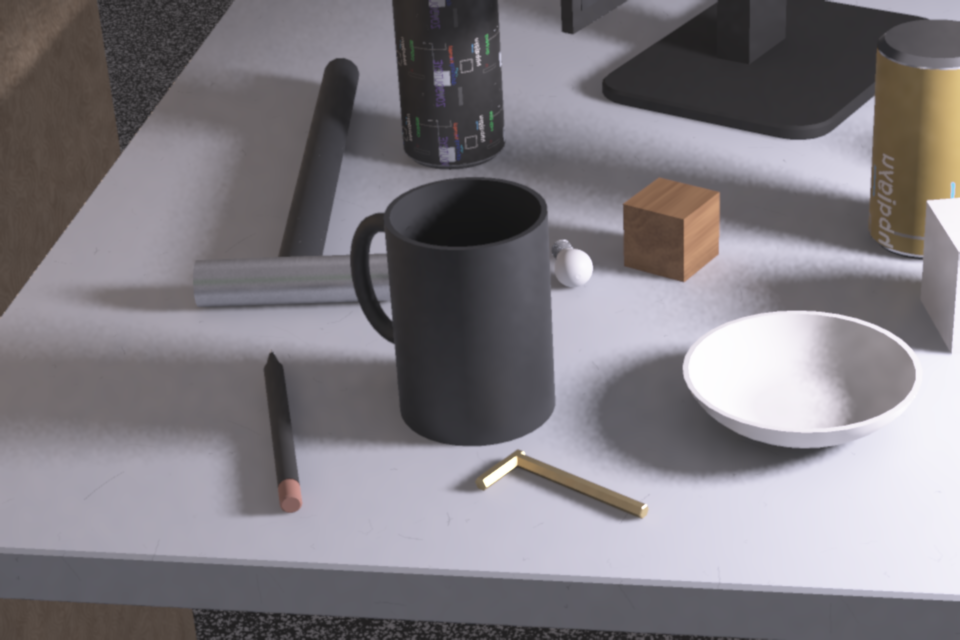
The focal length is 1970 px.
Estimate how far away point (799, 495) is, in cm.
91.7
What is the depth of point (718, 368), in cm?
99.5
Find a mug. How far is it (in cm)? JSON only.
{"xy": [465, 307], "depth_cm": 93.0}
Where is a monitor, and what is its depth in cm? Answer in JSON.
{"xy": [753, 64], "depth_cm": 135.0}
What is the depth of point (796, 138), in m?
1.259
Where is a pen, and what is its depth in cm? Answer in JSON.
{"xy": [282, 436], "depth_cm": 96.5}
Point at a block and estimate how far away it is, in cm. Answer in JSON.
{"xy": [671, 229], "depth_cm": 109.2}
